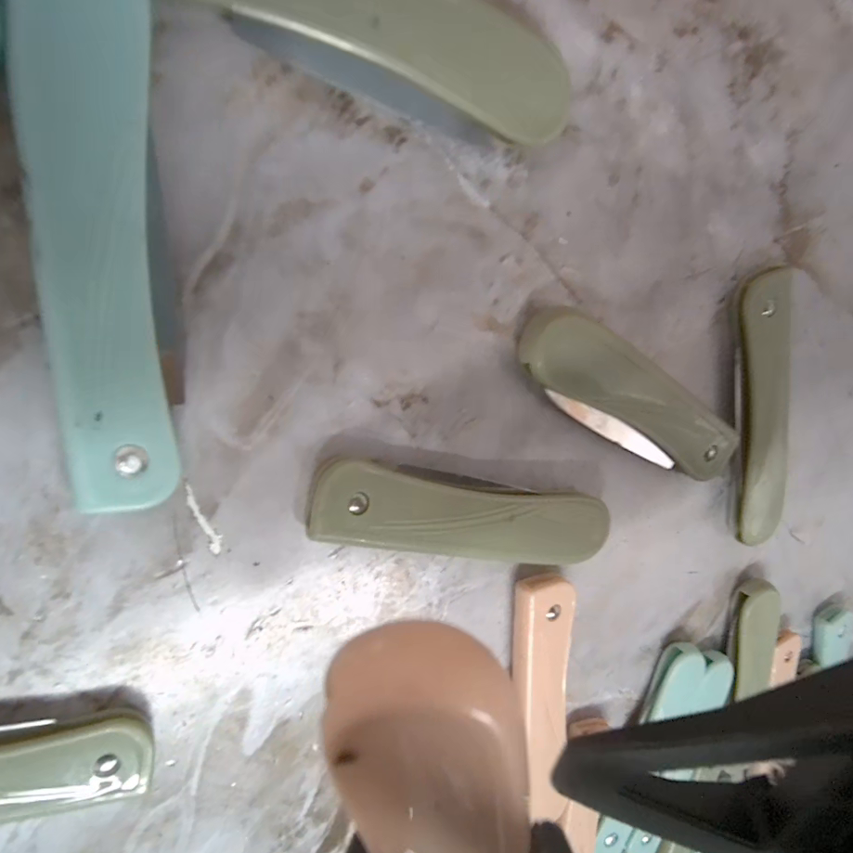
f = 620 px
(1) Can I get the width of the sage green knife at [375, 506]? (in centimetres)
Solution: roughly 2.1 centimeters
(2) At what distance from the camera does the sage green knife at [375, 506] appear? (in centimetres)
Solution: roughly 16.3 centimeters
